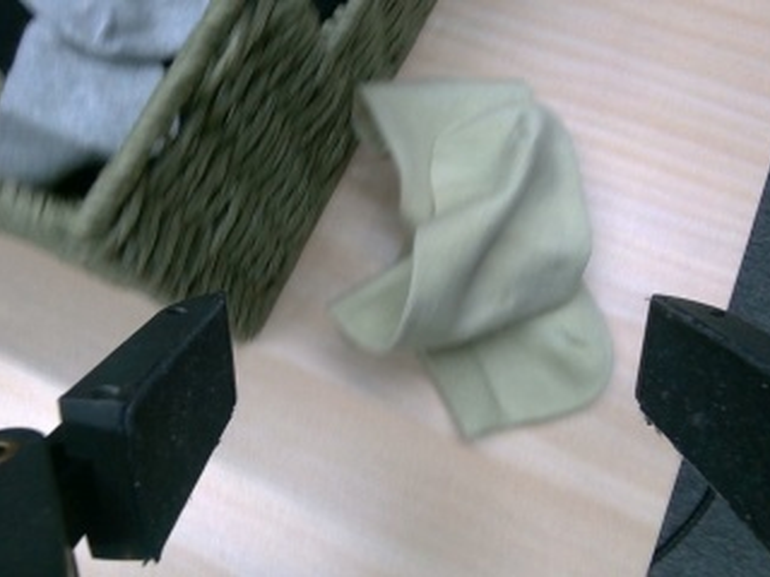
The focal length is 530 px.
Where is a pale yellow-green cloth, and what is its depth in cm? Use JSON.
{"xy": [480, 304], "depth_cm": 18.7}
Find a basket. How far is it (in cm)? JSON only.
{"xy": [188, 222], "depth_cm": 13.6}
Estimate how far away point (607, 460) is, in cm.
19.8
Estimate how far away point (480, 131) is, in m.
0.196
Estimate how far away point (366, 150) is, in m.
0.234
